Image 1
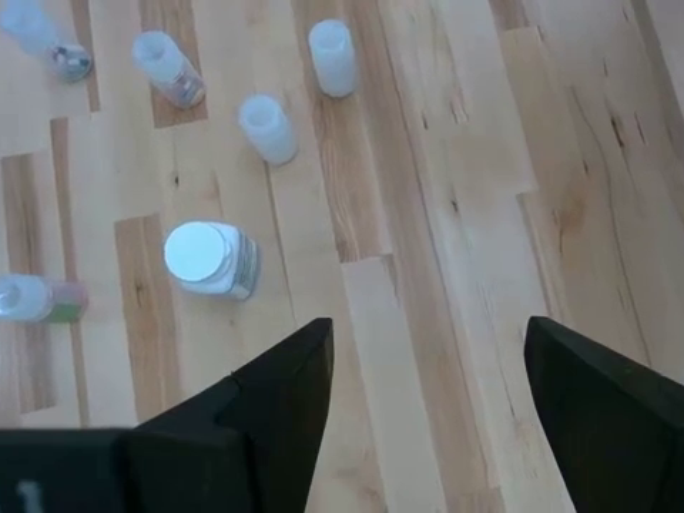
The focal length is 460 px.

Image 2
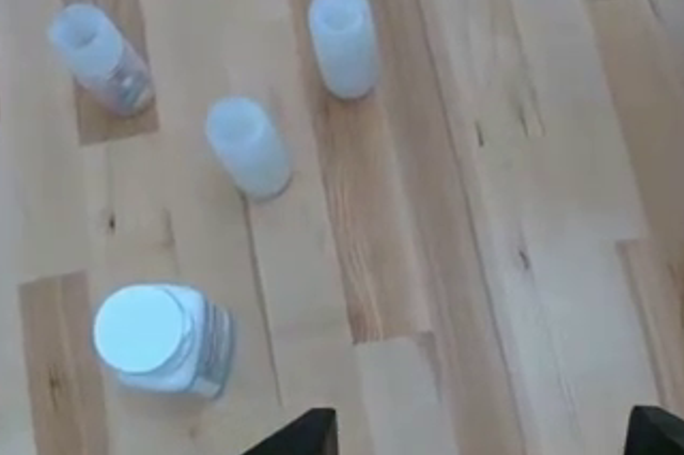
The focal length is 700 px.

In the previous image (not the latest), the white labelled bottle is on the left.
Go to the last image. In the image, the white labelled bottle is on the left.
